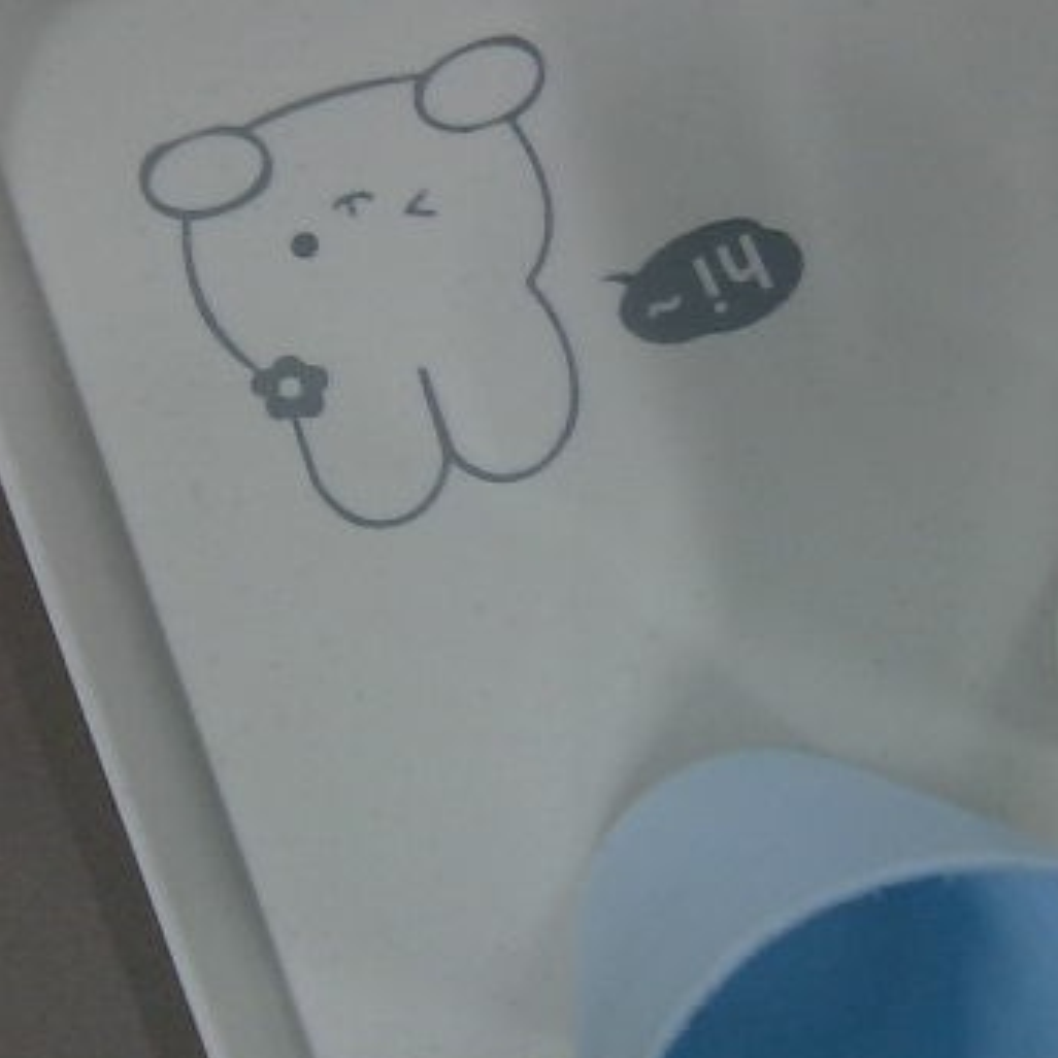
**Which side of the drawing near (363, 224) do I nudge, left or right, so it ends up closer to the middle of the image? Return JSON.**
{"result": "left"}

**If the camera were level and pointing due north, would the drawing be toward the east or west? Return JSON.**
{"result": "west"}

